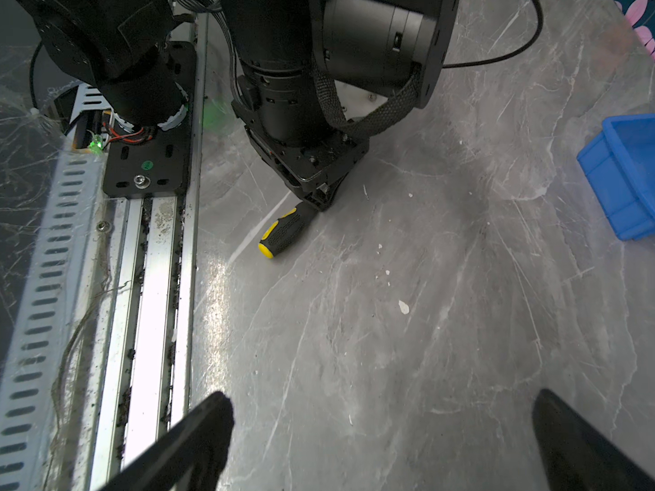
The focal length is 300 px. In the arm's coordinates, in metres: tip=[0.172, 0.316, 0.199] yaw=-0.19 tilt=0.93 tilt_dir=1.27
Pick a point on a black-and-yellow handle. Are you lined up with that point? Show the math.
Black-and-yellow handle: at (285, 229)
Going straight down, the gripper lands at: (337, 395)
Gap right in the picture ≈ -0.058 m
Gap up in the picture ≈ 0.137 m
Picture right, in the arm's axes = (cos(yaw), sin(yaw)) = (cos(-0.19), sin(-0.19)) = (0.982, -0.189)
Picture up, in the arm's axes = (-sin(yaw), cos(yaw)) = (0.189, 0.982)
Move = gap right · picture right + gap up · picture up = -0.058 · (0.982, -0.189) + 0.137 · (0.189, 0.982) = (-0.031, 0.145) m
Target = tip + move = (0.172, 0.316) + (-0.031, 0.145) = (0.141, 0.461) m
Distance to move = √((-0.031)² + 0.145²) = 0.148 m
Lined up (within 0.02 m)? 0.148 ≥ 0.02, so no
